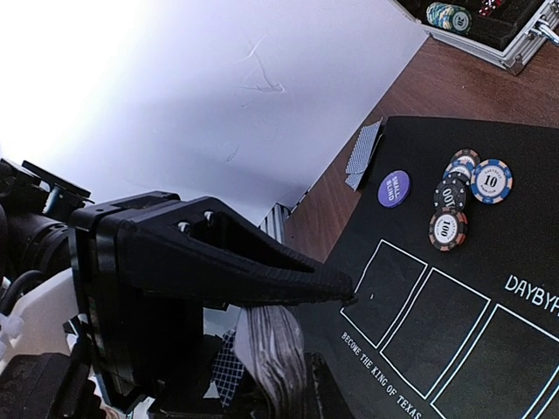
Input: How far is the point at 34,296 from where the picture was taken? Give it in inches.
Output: 2.9 inches
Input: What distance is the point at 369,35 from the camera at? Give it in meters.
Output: 0.433 meters
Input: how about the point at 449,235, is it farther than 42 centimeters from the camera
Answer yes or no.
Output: no
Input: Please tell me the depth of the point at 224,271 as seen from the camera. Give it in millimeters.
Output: 89 millimeters
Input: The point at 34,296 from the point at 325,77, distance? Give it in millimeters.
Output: 510 millimeters
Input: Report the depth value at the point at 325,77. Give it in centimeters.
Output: 48.4 centimeters
